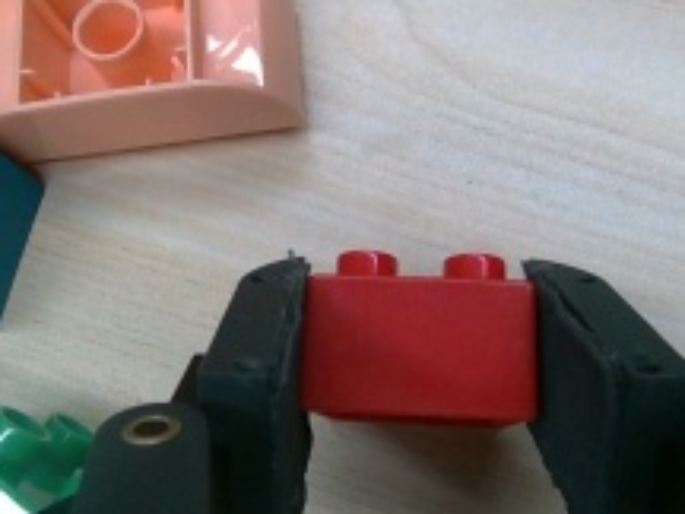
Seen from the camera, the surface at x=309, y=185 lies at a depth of 13.6 cm.
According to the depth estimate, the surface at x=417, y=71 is 14.0 cm from the camera.
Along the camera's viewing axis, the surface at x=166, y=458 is 6.4 cm out.
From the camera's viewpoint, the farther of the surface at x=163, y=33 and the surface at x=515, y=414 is the surface at x=163, y=33.
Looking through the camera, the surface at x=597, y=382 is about 7.3 cm away.
